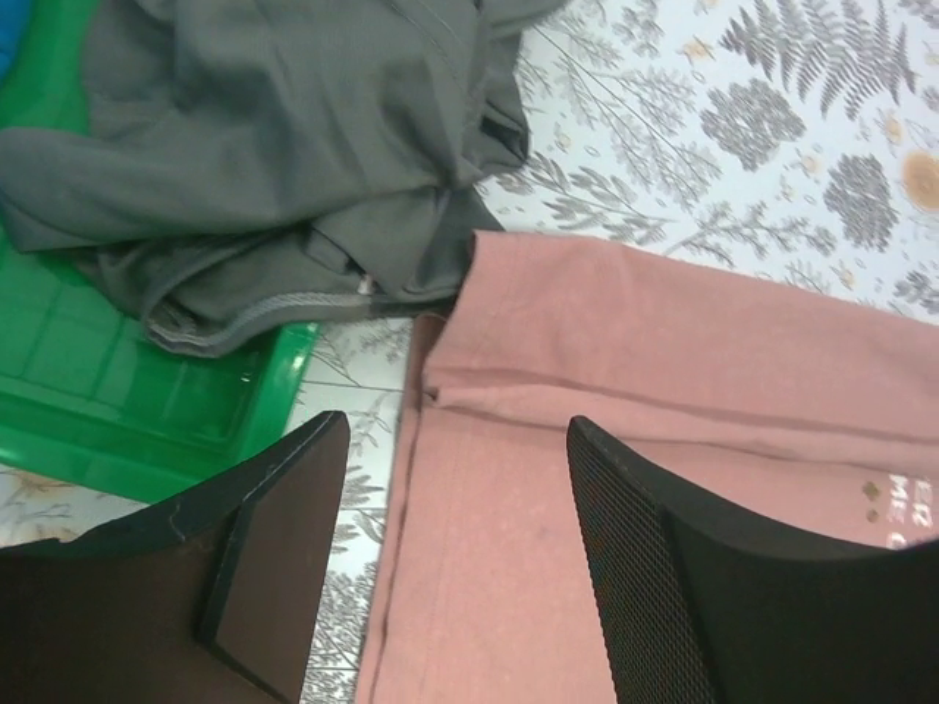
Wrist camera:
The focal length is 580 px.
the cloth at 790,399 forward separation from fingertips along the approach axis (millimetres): 102
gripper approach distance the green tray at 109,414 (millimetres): 43
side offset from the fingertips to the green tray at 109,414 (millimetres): 136 to the left
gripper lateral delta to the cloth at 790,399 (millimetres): 183 to the right
